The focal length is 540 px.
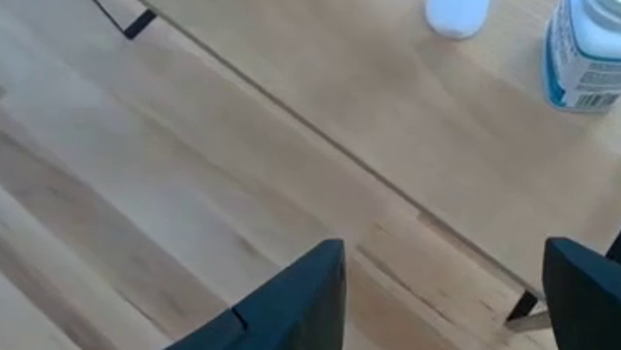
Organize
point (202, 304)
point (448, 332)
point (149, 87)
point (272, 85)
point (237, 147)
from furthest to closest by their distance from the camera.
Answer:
point (149, 87) → point (237, 147) → point (202, 304) → point (448, 332) → point (272, 85)

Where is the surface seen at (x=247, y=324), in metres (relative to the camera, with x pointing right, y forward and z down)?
(-0.008, 0.071, 0.019)

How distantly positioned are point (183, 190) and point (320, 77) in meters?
0.20

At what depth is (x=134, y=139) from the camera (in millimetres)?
463

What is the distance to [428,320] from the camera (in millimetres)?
378

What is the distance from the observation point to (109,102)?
478 mm

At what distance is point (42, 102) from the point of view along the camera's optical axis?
0.49 metres

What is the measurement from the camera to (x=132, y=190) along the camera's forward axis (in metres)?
0.45

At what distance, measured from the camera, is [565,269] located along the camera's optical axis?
0.09 m

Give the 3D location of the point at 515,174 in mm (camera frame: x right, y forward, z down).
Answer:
(101, 254, 0)

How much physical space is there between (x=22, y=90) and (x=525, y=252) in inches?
17.19

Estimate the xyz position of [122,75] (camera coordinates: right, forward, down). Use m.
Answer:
(-0.155, 0.484, -0.084)

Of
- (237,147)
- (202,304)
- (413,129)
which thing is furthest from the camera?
(237,147)

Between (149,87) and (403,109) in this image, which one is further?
(149,87)

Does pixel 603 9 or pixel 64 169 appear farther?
pixel 64 169

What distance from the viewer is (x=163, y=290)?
418 mm

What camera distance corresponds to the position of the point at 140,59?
19.15 inches

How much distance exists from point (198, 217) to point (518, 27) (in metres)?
0.27

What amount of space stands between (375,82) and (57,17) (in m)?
0.36

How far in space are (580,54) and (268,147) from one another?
0.888ft

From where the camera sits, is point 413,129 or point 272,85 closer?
point 413,129

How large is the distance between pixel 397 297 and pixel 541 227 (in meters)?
0.16

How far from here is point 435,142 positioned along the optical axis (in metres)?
0.27
